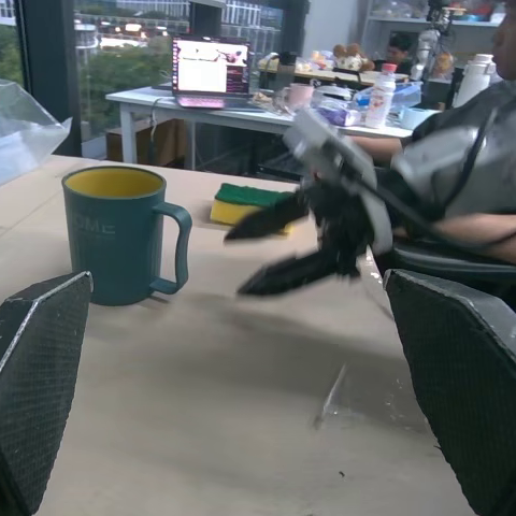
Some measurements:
> Planning a pinch grasp: is the mug at (116, 206) narrower than the 15 centimeters finger gap?
yes
> Say which is nearer to the lens: the sponge or the mug at (116, 206). Reply in plain English.
the mug
> What's the spatial distance between the mug at (116, 206) and the sponge at (235, 203)? Use cm. Reply in plain English.
My estimate is 20.5 centimeters.
